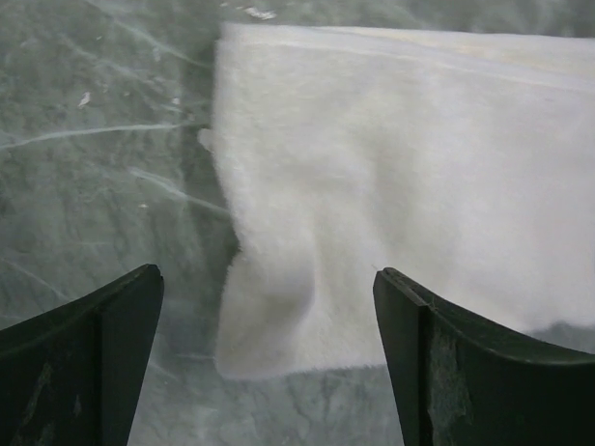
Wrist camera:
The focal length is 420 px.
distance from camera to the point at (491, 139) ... 0.192 meters
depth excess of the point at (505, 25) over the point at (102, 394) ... 0.095 meters
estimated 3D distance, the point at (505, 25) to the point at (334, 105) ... 0.097 meters
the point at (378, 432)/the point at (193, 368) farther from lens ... the point at (378, 432)
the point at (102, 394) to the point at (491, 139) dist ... 0.182 meters
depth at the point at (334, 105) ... 0.162 meters
